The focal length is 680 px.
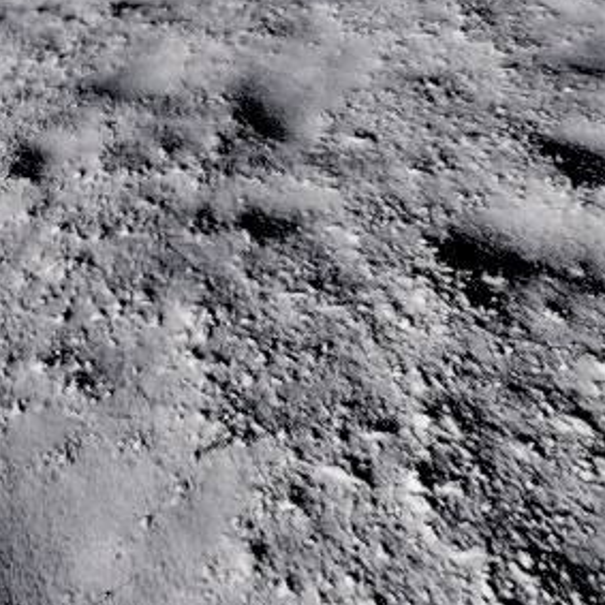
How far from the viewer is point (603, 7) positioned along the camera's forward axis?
561cm

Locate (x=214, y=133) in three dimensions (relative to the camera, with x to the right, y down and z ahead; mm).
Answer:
(-698, -1339, 5232)

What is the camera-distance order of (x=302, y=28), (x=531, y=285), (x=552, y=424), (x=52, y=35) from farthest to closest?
1. (x=52, y=35)
2. (x=302, y=28)
3. (x=531, y=285)
4. (x=552, y=424)

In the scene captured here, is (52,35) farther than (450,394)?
Yes

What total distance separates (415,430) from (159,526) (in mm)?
1193

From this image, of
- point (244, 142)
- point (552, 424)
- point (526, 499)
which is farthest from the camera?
point (244, 142)

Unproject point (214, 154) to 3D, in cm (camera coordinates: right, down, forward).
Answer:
(-67, -112, 502)

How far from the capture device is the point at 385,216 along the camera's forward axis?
4.26 metres

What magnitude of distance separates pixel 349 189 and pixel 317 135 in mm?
716

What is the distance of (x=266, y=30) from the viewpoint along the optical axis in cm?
638

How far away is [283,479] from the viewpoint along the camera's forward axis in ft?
10.5

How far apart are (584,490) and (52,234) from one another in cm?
348

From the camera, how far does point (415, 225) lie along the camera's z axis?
4165mm

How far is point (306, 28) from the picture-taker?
6264mm

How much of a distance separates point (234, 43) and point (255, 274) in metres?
3.24

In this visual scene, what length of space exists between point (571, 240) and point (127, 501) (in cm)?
266

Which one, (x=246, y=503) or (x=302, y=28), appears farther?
(x=302, y=28)

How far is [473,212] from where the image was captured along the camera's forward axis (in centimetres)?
416

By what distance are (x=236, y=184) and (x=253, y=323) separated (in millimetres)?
1311

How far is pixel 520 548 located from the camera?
289 cm

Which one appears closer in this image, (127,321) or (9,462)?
(9,462)

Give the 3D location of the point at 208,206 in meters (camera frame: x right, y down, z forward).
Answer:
(-0.65, -0.67, 4.60)

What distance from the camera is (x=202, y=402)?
351 cm
